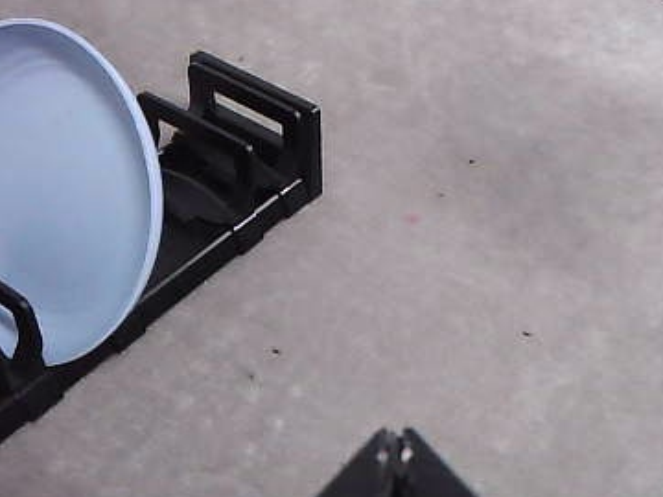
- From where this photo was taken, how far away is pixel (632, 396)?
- 50.4 cm.
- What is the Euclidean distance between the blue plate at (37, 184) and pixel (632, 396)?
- 38.6 cm.
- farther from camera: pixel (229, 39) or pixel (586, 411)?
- Pixel (229, 39).
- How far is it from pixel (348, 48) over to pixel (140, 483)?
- 46.9 cm.
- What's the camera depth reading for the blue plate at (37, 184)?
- 52.4 cm.
